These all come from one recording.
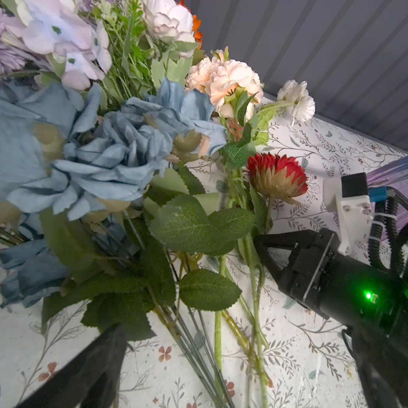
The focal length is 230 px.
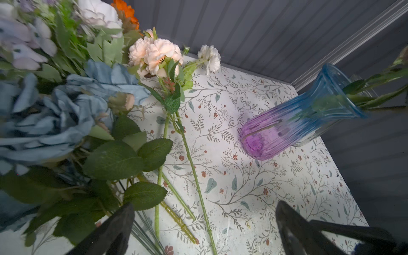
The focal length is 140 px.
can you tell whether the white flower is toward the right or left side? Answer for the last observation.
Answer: left
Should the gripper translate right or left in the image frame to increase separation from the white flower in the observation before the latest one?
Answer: left
